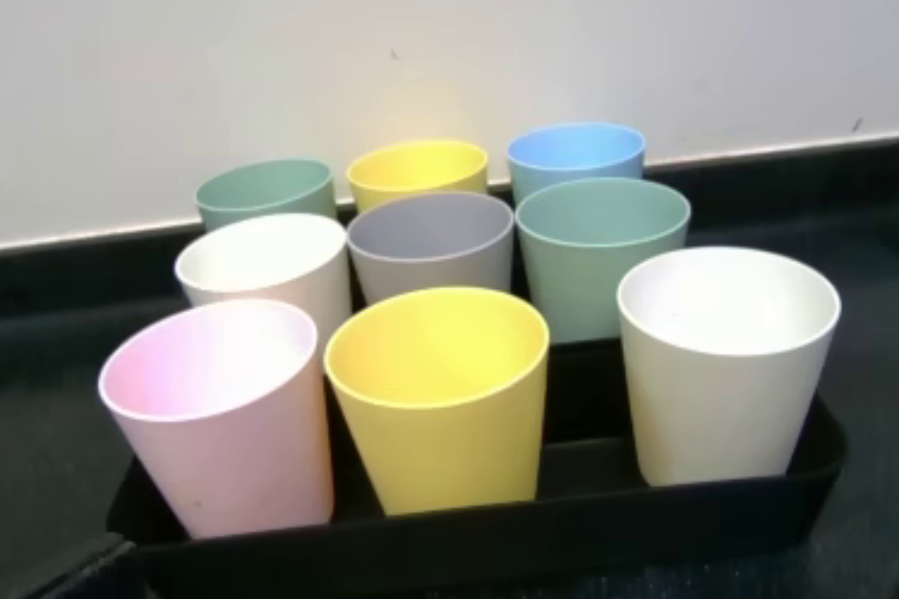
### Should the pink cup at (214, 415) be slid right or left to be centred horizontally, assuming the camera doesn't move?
Right.

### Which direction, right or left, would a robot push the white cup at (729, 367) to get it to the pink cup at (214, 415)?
Left.

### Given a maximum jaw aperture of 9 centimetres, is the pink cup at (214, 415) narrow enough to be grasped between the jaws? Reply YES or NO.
YES.

